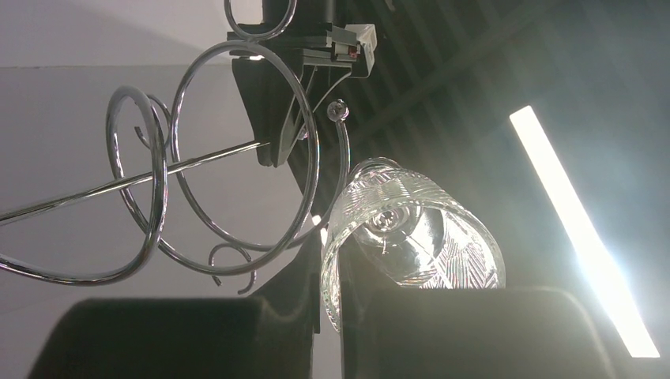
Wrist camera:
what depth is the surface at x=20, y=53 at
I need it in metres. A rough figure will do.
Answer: The z-distance from the camera to the surface at x=20, y=53 is 0.6 m.
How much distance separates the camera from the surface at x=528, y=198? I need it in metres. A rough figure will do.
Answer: The surface at x=528, y=198 is at a depth of 1.7 m.
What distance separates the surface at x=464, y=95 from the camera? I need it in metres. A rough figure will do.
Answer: From where the picture was taken, the surface at x=464, y=95 is about 1.8 m away.
